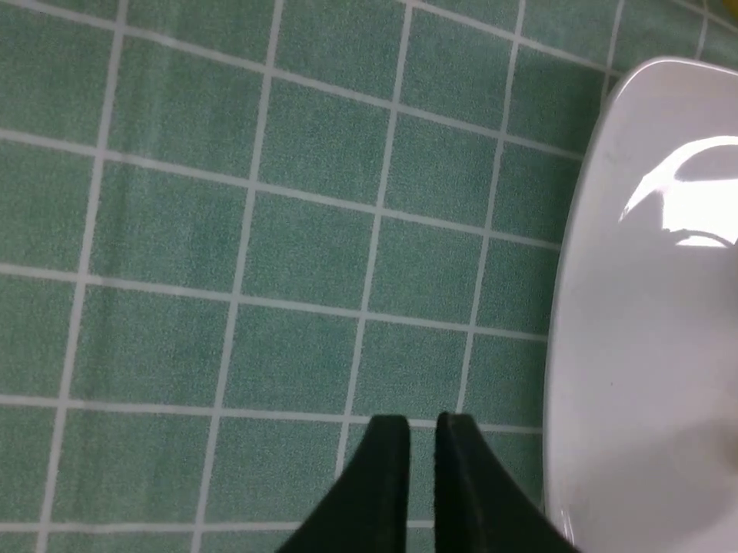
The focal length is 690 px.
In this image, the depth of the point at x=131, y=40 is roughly 9 inches.
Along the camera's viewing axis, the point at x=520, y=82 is 11 inches out.
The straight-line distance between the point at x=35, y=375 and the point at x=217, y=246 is 3 inches.
